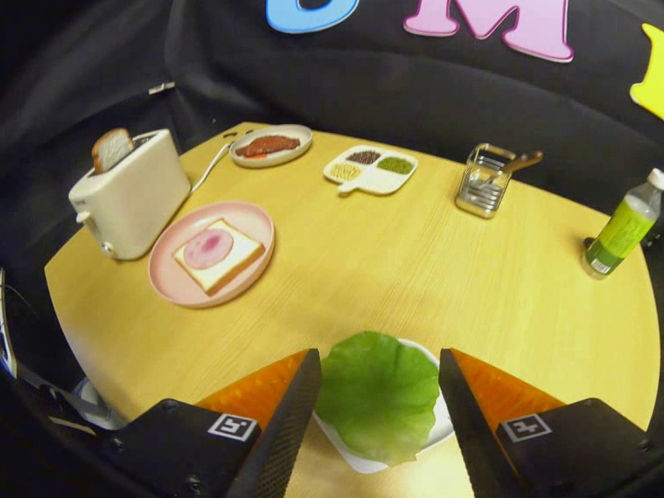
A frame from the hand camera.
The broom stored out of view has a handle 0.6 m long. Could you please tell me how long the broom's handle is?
The broom's handle is 0.6 m long.

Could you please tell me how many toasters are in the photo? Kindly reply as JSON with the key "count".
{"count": 1}

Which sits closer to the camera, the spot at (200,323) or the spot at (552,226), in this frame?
The spot at (200,323).

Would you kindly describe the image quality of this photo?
Slightly soft and grainy

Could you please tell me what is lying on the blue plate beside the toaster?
The plate beside the toaster is actually pink, and it holds a slice of bread with a round pink slice on top.

